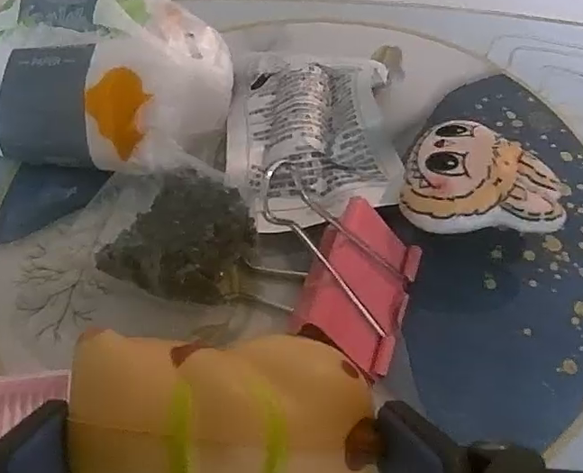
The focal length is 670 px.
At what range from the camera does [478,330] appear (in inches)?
8.46

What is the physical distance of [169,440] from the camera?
11.6 cm

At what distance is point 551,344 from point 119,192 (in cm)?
17.1

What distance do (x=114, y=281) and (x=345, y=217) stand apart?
0.09 m

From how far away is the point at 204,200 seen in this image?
0.22m

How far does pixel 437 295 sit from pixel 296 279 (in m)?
0.05

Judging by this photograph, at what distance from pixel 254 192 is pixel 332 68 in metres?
0.08

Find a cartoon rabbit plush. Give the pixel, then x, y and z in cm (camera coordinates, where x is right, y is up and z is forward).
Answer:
(477,185), at (6.1, 1.7, 21.6)

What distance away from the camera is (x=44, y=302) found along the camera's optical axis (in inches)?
8.91

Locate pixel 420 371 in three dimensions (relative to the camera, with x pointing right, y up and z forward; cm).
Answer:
(4.1, -4.2, 20.6)

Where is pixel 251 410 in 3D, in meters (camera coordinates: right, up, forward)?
(-0.007, -0.032, 0.120)

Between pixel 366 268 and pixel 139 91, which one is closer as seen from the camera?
pixel 366 268

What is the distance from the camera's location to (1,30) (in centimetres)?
26.3

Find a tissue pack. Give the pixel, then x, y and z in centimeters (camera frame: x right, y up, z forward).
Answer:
(86, 92), at (-7.7, 5.5, 24.1)

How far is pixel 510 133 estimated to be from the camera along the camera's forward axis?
0.27m

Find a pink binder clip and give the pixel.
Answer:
[357, 279]

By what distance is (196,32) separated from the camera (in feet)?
0.89

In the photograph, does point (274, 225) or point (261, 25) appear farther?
point (261, 25)

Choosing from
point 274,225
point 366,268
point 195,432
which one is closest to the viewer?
point 195,432

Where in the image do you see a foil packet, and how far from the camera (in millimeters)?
[314, 122], 256 millimeters

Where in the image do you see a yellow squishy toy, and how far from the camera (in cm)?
[216, 432], 11.7 cm

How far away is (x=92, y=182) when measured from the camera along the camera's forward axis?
10.35 inches
